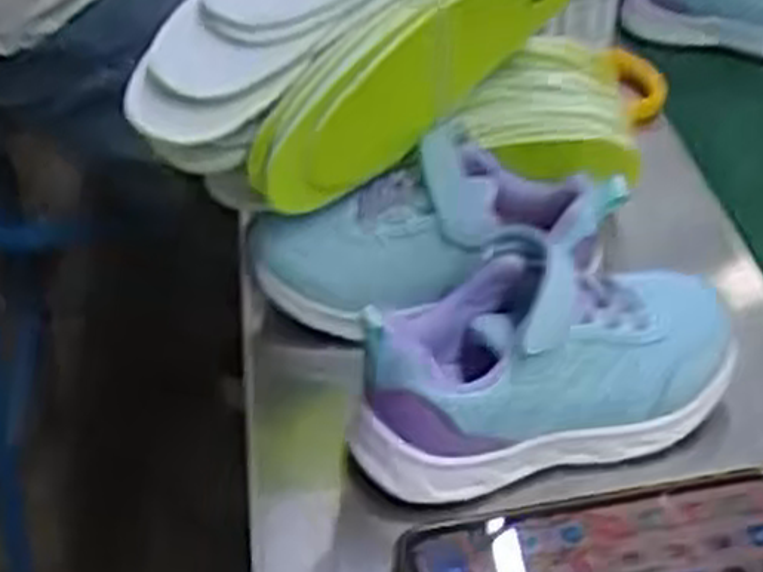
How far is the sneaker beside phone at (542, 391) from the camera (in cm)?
44.0
